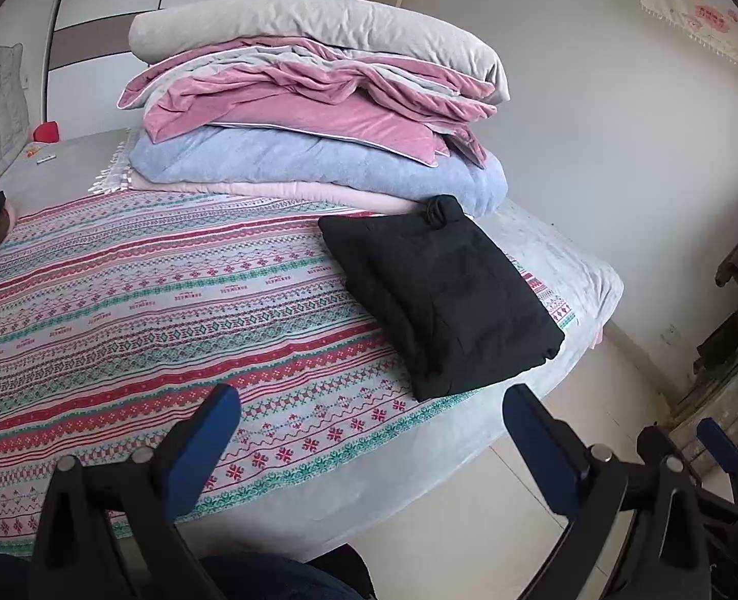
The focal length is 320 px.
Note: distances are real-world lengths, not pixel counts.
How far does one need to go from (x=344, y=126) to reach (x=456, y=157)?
0.933 ft

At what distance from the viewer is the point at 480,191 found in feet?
2.38

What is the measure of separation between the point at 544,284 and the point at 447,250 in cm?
33.7

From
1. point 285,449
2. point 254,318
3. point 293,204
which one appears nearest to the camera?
point 285,449

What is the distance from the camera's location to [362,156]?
63.9 cm

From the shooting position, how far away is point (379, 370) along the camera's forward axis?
398mm

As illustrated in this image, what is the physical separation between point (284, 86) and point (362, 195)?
305 millimetres

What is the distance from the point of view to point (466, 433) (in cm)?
36.4

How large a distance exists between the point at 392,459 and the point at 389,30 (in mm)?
727

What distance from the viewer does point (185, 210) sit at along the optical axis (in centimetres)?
56.8

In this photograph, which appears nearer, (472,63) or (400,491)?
(400,491)

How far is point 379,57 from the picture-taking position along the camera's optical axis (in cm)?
51.5

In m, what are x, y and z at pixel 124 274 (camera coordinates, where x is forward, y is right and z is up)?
(0.406, -0.403, 0.043)

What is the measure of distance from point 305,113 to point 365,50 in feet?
0.61

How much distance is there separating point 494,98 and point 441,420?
0.74 meters

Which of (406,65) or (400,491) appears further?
(406,65)

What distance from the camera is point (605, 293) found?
2.523 ft

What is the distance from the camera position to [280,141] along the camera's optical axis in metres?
0.61

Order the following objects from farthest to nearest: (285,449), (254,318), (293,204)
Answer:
(293,204) → (254,318) → (285,449)

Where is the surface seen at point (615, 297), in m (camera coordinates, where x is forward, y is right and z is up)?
(0.793, 0.793, 0.009)

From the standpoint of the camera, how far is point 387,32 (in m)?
0.46

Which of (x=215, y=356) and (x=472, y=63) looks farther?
(x=472, y=63)

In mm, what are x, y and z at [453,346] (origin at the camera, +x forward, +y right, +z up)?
(341, 94, -51)
